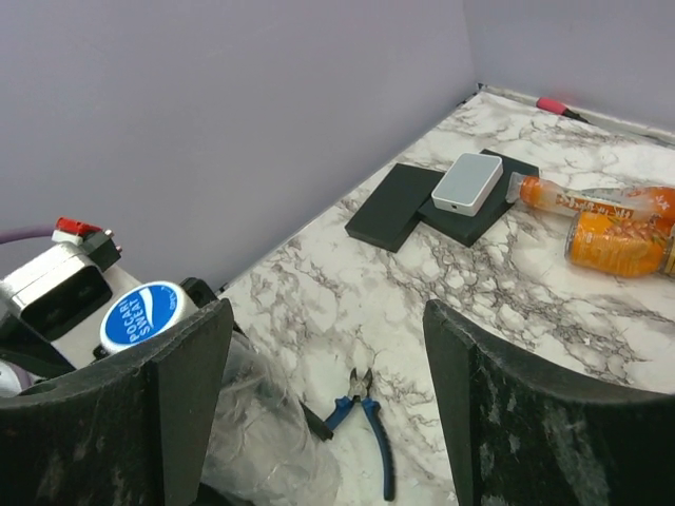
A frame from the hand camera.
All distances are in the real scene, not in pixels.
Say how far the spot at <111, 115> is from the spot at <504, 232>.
About 56.9 centimeters apart.
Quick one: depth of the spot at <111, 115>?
It's about 55.7 centimeters away.
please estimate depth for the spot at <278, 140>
Estimated at 70.3 centimeters.
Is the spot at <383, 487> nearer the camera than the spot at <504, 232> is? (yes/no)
Yes.
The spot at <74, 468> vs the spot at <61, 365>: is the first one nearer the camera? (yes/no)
Yes.
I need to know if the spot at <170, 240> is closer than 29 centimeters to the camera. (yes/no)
No.
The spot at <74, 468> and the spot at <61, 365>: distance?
About 25.8 centimeters, straight-line.
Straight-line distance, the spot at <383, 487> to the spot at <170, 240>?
My estimate is 50.1 centimeters.
